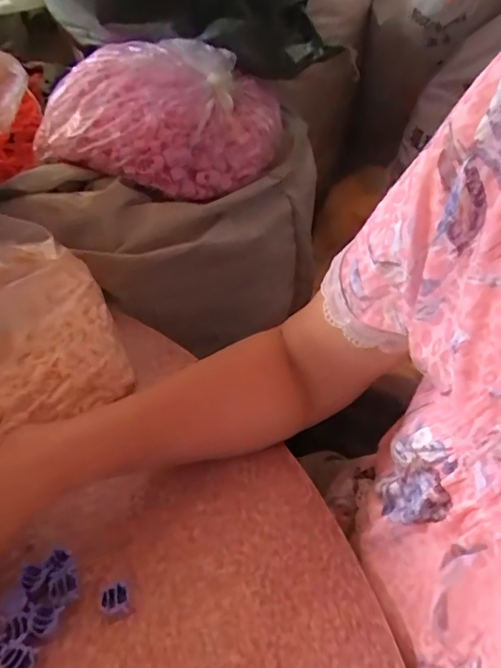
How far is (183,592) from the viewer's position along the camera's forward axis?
0.334m

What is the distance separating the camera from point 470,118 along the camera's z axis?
0.250 metres

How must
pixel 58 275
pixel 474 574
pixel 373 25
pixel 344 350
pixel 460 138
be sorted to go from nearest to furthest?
pixel 460 138 → pixel 474 574 → pixel 344 350 → pixel 58 275 → pixel 373 25

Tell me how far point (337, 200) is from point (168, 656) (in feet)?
3.573

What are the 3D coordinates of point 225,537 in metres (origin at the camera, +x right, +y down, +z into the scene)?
(-0.017, 0.139, 0.360)

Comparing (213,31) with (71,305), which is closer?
(71,305)

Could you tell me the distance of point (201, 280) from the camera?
0.605 m

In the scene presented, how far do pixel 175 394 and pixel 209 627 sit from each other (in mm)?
145

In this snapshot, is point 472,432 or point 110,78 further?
point 110,78

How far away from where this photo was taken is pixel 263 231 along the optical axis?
2.102 ft

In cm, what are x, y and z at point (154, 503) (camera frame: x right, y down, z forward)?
(-6.9, 12.1, 37.7)

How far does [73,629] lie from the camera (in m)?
0.316

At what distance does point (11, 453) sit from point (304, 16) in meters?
0.761

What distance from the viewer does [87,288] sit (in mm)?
458

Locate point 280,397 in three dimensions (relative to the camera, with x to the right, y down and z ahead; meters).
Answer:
(0.022, 0.046, 0.387)

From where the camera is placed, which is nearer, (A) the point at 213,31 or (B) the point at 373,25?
(A) the point at 213,31

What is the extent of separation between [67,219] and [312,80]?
0.697 meters

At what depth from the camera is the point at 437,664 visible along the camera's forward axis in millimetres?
299

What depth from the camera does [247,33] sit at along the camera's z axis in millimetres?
714

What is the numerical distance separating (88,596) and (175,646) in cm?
6.4

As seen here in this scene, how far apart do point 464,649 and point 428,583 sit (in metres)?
0.037

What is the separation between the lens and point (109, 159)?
0.577 m

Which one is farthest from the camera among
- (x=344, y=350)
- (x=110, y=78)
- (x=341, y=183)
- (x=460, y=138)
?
(x=341, y=183)
